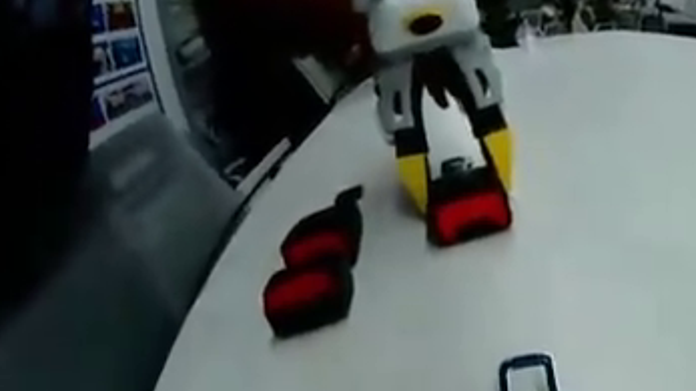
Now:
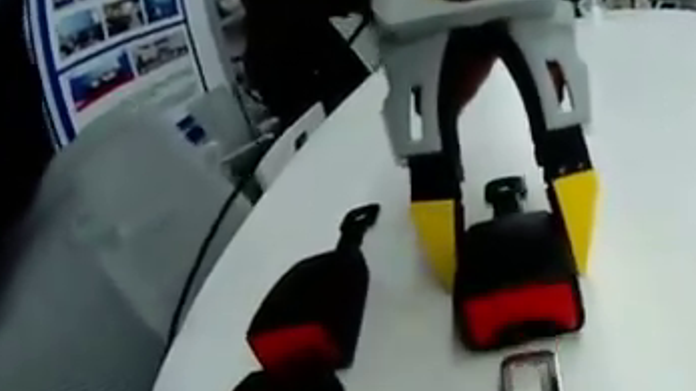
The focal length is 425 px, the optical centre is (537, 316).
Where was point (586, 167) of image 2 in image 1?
[504, 126]
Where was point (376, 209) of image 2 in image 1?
[360, 188]
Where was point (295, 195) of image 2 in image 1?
[289, 193]
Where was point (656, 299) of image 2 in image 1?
[562, 204]
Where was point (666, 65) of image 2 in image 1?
[587, 75]
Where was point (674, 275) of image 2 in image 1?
[576, 192]
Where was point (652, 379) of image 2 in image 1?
[559, 239]
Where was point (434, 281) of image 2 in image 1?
[412, 212]
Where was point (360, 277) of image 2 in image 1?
[358, 217]
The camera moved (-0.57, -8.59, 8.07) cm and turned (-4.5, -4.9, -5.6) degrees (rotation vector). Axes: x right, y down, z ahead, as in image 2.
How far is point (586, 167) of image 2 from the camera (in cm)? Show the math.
In image 1: (504, 126)
Lens distortion: too large to triangulate
Depth ≈ 18.3 cm
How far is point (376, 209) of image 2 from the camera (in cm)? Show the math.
In image 1: (360, 188)
Lens distortion: too large to triangulate
Depth ≈ 27.6 cm
